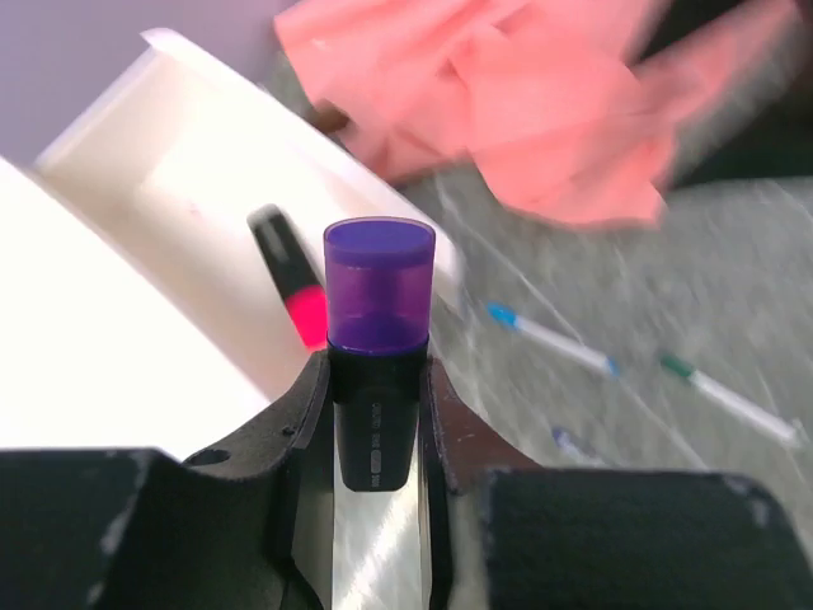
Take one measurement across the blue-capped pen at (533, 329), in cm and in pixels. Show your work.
Physical span ≈ 13.0 cm
Opposite edges: (488, 307), (619, 372)
Span in the image = √((619 - 488)² + (372 - 307)²) = 146 px
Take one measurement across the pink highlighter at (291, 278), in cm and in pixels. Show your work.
Physical span ≈ 2.6 cm
Opposite edges: (276, 286), (312, 268)
Span in the image = √((312 - 276)² + (286 - 268)²) = 40 px
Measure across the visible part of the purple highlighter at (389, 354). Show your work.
Physical span ≈ 2.6 cm
Opposite edges: (329, 354), (426, 354)
Span in the image = 426 - 329 = 97 px
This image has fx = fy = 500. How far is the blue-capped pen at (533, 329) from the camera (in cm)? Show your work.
Distance from the camera = focal length × physical span / span in the image = 500 × 13.0 / 146 = 44.5 cm
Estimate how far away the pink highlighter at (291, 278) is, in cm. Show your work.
Distance from the camera = focal length × physical span / span in the image = 500 × 2.6 / 40 = 32.5 cm
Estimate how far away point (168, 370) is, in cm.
24.9
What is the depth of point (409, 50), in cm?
53.3
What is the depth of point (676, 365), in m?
0.43
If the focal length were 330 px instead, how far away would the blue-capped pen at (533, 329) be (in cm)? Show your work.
Distance from the camera = focal length × physical span / span in the image = 330 × 13.0 / 146 = 29.4 cm
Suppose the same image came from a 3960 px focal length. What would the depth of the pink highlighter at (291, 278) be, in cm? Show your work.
Distance from the camera = focal length × physical span / span in the image = 3960 × 2.6 / 40 = 257.4 cm
